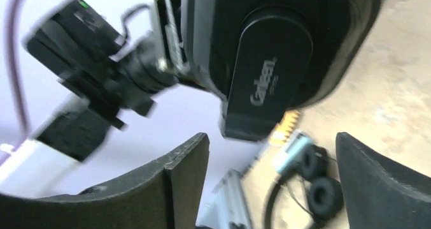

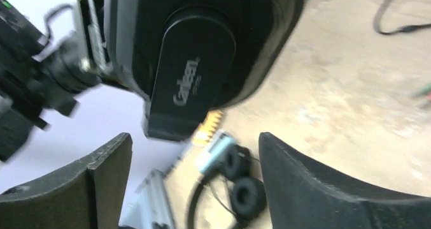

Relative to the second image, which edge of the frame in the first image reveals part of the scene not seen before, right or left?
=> left
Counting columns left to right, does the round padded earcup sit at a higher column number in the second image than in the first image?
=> no
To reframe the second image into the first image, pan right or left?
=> left
